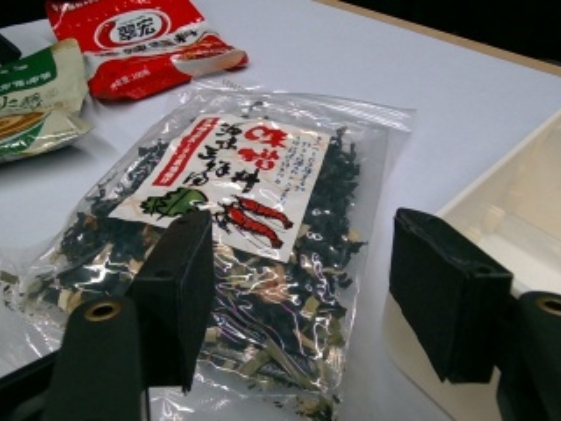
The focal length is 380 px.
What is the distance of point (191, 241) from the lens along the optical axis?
0.282ft

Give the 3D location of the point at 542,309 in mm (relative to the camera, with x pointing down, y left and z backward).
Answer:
(17, -44, -64)

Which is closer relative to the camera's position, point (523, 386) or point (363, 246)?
point (523, 386)

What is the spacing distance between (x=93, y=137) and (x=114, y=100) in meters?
0.056

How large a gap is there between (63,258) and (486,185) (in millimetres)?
215

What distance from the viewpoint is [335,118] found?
0.295m

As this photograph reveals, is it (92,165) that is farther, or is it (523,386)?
(92,165)

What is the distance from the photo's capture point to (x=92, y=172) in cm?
26.7

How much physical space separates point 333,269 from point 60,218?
0.174m

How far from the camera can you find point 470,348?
7.2 centimetres

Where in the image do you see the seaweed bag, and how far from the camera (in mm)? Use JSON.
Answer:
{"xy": [234, 228], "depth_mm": 196}

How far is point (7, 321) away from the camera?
0.165m

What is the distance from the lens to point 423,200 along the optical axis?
0.249m

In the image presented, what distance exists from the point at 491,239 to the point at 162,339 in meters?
0.209

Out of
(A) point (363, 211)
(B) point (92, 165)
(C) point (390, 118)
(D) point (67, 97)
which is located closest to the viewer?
(A) point (363, 211)

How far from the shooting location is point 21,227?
231 millimetres

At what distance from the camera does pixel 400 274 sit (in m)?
0.093

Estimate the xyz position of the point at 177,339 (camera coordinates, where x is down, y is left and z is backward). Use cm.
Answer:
(2.4, 1.9, -7.0)
